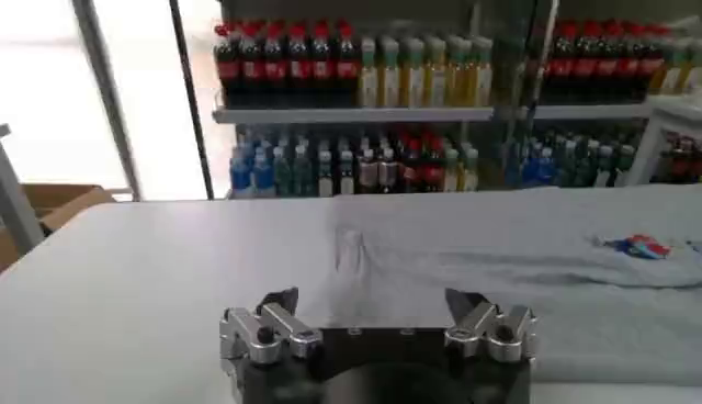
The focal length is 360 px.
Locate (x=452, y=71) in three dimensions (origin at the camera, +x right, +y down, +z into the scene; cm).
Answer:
(31.5, -42.3, 113.4)

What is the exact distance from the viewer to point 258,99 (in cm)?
113.9

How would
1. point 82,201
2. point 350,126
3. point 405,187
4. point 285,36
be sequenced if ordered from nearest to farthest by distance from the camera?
point 285,36 → point 405,187 → point 350,126 → point 82,201

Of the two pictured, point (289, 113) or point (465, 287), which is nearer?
point (465, 287)

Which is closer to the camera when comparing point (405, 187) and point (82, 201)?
point (405, 187)

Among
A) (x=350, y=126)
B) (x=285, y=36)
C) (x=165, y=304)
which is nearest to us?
(x=165, y=304)

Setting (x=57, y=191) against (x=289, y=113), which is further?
(x=57, y=191)

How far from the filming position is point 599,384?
22.2cm

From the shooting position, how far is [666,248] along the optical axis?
1.153 feet

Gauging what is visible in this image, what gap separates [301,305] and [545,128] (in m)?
1.404

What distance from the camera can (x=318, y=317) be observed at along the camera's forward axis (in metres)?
0.271

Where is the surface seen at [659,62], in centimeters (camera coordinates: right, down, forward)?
(98.0, -46.0, 114.5)

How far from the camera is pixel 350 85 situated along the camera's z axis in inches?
44.74

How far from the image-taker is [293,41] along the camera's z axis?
42.40 inches

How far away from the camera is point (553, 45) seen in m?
1.117

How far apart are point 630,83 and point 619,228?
110.3cm

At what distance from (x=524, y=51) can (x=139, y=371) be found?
1108mm

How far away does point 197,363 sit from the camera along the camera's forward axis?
9.26 inches

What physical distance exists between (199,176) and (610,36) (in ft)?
6.083

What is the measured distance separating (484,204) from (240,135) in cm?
112.4

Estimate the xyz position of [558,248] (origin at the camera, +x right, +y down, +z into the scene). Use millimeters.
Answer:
(202, 41, 352)

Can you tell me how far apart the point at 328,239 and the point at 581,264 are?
0.780 ft

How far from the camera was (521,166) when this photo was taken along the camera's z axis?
112.8 centimetres
